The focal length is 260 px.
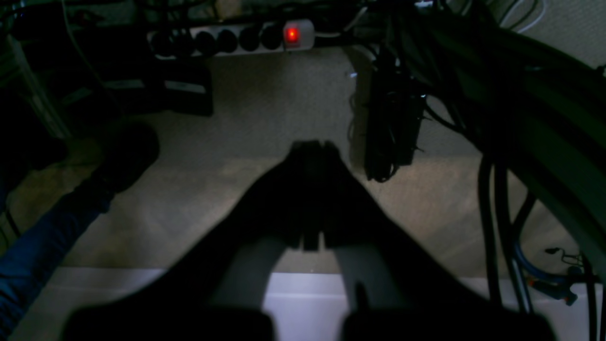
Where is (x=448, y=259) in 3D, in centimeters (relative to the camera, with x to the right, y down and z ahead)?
(54.7, 33.9, 100.2)

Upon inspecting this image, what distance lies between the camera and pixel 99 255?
1.108 m

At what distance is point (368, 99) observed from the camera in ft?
2.073

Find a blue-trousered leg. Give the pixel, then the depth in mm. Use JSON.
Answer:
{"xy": [43, 241], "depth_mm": 539}

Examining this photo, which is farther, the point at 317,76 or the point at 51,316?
the point at 51,316

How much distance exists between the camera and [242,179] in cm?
81.7

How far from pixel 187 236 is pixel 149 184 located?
268mm

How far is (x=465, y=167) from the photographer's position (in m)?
0.744

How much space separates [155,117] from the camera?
698 mm

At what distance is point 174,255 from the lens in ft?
3.550

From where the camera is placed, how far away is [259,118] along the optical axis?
68.5 cm

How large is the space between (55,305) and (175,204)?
0.677 metres

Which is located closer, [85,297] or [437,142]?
[437,142]

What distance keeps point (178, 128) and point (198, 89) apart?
16.2 centimetres

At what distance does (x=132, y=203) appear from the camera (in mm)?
898

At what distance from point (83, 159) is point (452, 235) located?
125.4 cm

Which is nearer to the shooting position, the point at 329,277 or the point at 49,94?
the point at 49,94

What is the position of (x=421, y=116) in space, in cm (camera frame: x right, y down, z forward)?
(25.7, -12.9, 58.2)

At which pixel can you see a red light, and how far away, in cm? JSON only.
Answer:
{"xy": [291, 35], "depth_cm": 46.5}
